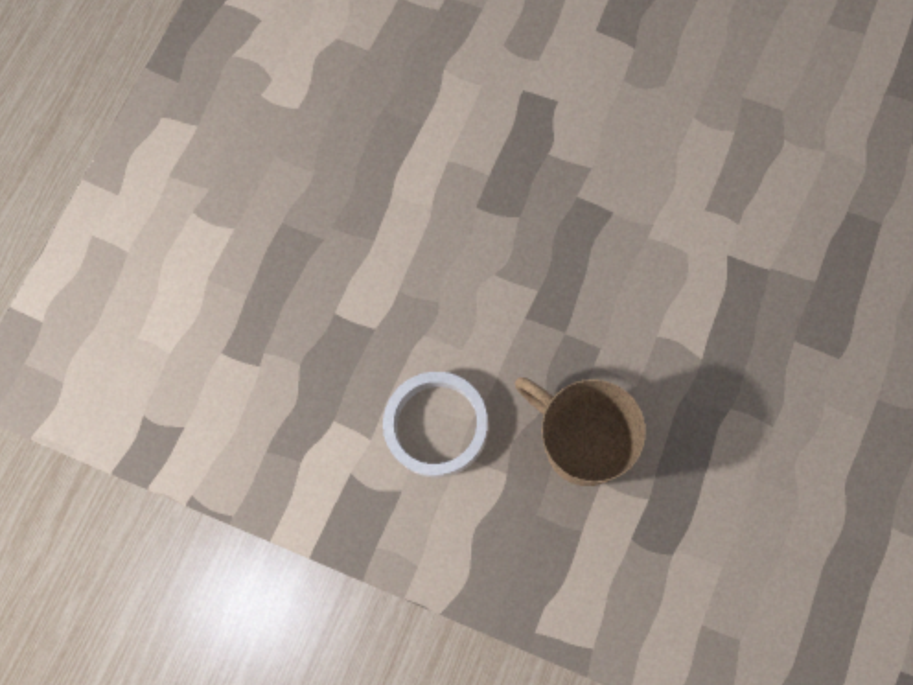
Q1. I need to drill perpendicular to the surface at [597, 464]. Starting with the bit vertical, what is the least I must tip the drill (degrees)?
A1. 0

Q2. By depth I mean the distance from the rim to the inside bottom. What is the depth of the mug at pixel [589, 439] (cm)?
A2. 8.2

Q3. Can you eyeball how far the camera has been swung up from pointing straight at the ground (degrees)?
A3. 16

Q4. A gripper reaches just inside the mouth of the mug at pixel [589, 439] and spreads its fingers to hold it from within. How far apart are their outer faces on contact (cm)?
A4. 8.4

